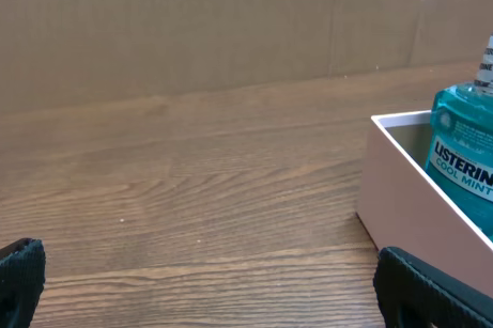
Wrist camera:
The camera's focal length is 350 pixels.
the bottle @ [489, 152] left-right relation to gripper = right
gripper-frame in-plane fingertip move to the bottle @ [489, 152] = 17.7 centimetres to the right, 3.1 centimetres down
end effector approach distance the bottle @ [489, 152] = 11.9 centimetres
